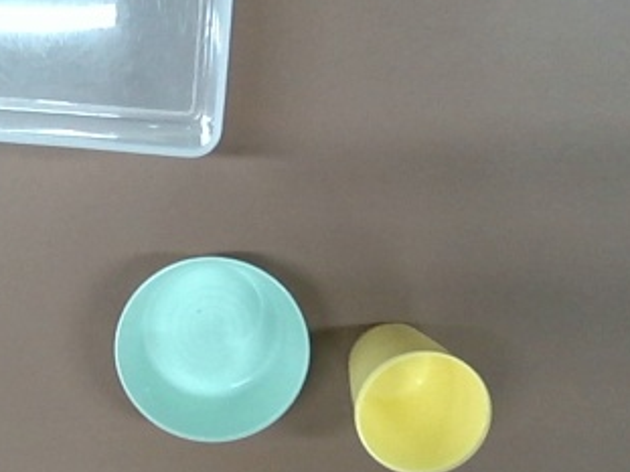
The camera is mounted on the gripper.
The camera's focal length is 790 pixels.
Question: Give me the depth of the cup near (422,402).
Answer: 0.50 meters.

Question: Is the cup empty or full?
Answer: The cup is empty.

Question: What's the camera's distance to pixel (580,94)?
Answer: 0.52 meters.

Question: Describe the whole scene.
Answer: A mint green bowl and a yellow cup sit on a plain brown surface, seen from above. Part of a clear plastic tray or container shows in the top left corner.

Question: Say the depth of the bowl near (209,351).
Answer: 0.52 meters.

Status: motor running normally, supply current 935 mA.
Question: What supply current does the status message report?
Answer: The reported supply current is 935 mA.

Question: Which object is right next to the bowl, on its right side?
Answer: The yellow cup is next to the bowl on its right.

